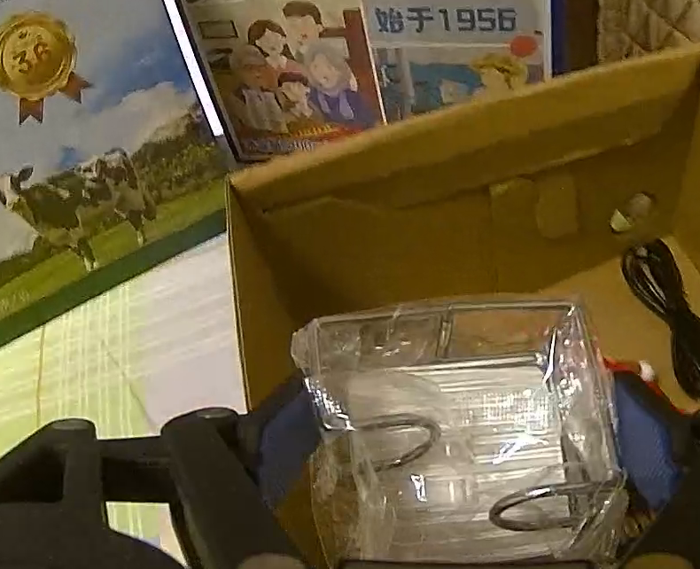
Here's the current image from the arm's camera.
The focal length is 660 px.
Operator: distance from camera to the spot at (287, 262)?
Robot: 282 mm.
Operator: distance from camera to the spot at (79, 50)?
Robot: 293 mm.
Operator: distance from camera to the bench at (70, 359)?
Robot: 381 mm.
